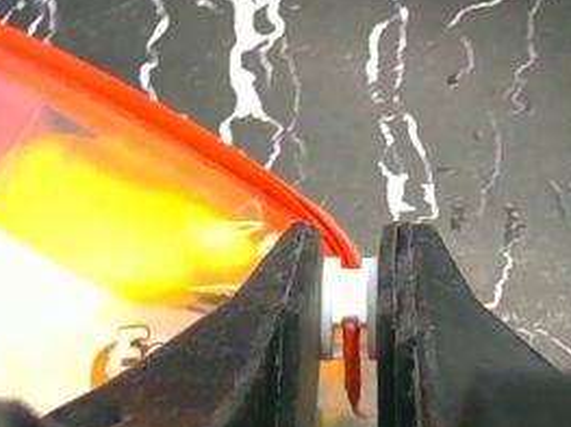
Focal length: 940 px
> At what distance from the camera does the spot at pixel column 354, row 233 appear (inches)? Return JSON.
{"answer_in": 14.1}
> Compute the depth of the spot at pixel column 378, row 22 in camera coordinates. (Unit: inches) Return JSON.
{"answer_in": 14.9}
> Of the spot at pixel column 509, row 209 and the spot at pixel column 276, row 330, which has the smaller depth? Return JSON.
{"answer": "spot at pixel column 276, row 330"}
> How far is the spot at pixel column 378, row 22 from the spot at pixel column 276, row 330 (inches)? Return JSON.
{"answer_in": 11.6}
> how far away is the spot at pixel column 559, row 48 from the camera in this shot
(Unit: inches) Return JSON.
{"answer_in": 14.6}
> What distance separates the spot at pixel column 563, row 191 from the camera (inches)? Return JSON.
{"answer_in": 14.1}
